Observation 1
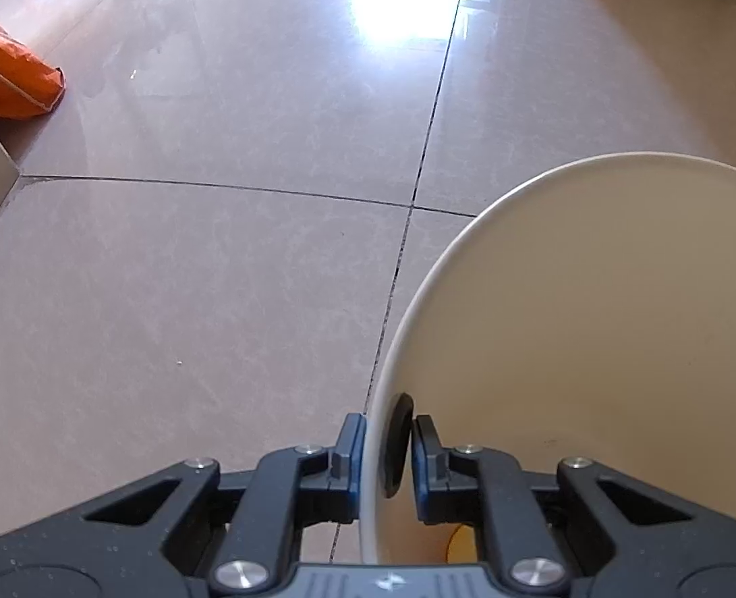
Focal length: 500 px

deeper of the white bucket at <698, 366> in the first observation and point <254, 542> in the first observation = the white bucket at <698, 366> in the first observation
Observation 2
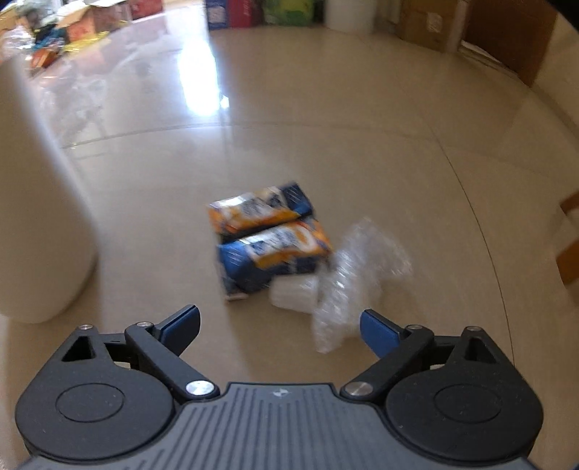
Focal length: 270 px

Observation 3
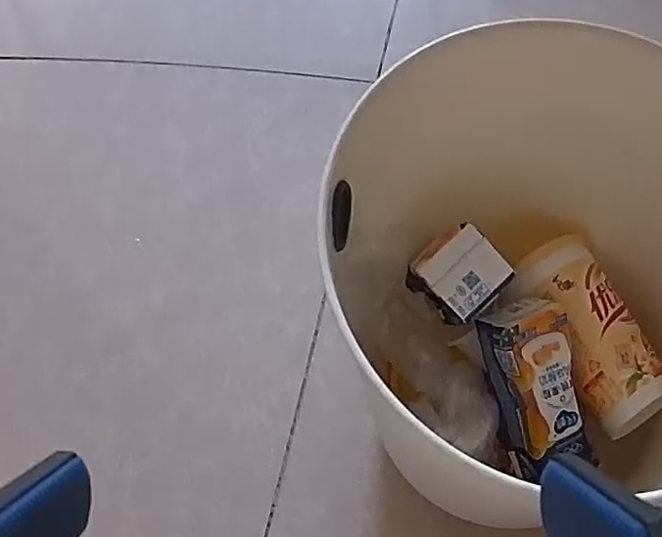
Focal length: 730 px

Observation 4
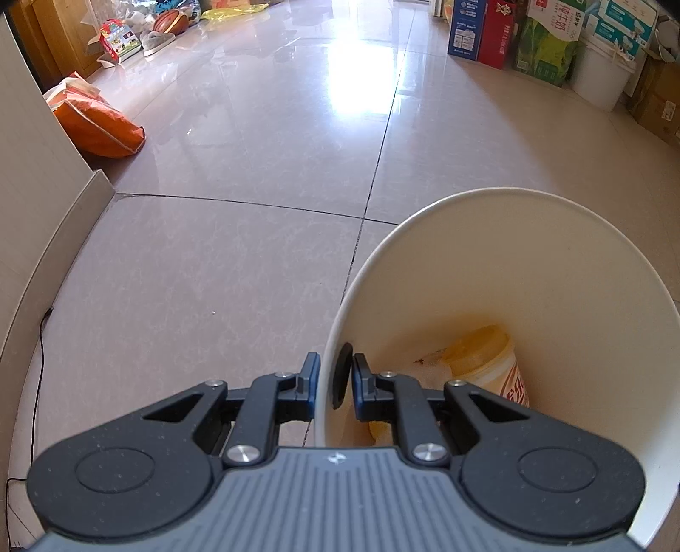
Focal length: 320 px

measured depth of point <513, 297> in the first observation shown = 17.8 centimeters
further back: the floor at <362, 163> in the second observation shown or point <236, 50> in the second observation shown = point <236, 50> in the second observation shown
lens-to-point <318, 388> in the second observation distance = 5.9 centimeters
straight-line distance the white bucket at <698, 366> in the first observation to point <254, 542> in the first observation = 22.0 centimeters
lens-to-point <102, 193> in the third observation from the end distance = 35.1 centimeters
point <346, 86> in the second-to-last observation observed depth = 67.3 centimeters
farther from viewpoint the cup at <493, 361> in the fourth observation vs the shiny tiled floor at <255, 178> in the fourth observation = the shiny tiled floor
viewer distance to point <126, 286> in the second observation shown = 27.8 centimeters
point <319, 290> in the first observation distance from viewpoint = 44.7 centimeters
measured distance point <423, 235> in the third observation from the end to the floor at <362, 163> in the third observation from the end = 14.7 centimeters
